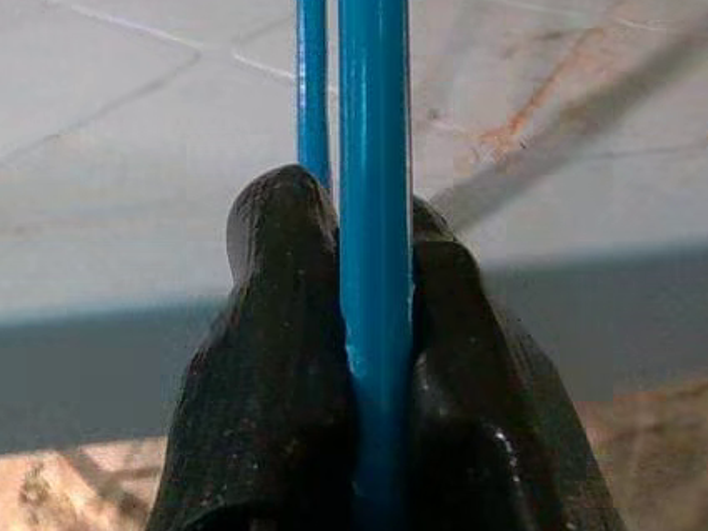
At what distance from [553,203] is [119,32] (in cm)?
20.7

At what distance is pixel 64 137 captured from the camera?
0.195 meters

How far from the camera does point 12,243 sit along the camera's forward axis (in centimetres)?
14.7

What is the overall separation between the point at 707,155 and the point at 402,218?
15.5 cm

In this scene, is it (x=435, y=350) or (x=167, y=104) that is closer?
(x=435, y=350)

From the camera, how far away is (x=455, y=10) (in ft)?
0.978

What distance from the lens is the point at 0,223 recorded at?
155 millimetres

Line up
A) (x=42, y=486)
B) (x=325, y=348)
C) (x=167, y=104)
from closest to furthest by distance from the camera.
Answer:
(x=325, y=348) → (x=167, y=104) → (x=42, y=486)

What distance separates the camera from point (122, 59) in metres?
0.252

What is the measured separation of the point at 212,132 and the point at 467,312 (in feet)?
0.488

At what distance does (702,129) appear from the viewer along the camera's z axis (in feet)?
0.657

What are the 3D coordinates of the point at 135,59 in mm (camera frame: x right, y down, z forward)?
(-85, -80, 252)

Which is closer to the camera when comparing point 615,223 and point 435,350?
point 435,350

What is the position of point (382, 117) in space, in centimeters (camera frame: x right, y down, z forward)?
(0.3, -1.4, 6.3)

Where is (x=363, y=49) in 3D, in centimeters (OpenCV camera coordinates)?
(0.1, -2.0, 6.3)

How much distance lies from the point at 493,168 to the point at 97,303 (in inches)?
4.07

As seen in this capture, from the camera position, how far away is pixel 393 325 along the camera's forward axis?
6.3 cm

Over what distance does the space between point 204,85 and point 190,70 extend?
17mm

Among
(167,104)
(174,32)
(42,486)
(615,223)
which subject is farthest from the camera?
(42,486)

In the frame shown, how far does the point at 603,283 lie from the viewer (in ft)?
0.495

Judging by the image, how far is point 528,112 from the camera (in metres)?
0.209

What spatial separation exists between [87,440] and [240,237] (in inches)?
2.91

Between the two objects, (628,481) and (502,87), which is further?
(628,481)
